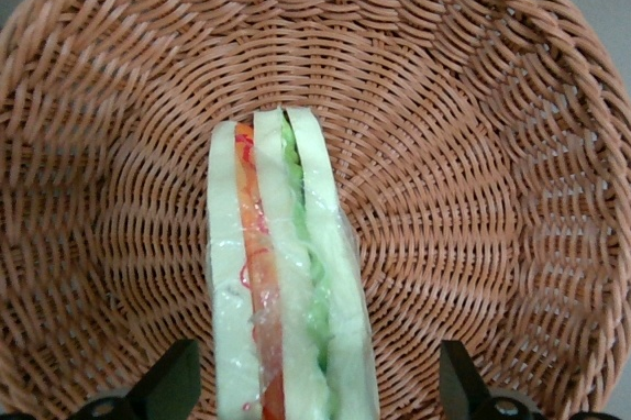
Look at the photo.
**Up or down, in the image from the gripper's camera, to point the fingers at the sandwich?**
up

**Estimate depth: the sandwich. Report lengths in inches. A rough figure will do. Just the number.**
5

